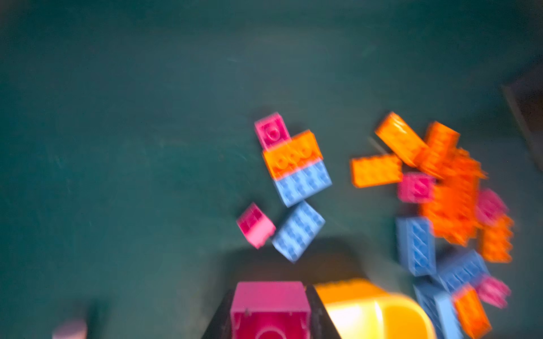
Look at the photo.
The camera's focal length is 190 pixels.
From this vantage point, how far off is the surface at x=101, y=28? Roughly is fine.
22 cm from the camera.
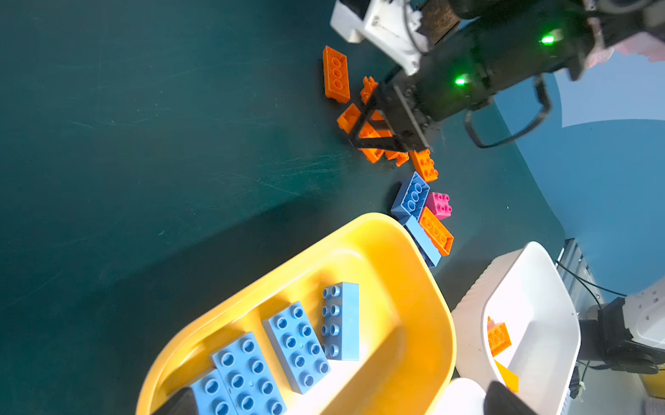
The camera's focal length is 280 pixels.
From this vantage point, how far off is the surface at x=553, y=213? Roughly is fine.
67 cm from the camera.
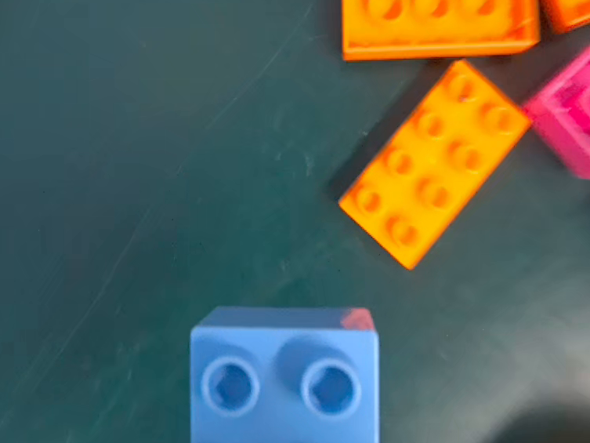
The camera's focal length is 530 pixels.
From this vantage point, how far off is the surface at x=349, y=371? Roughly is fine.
9 cm from the camera.
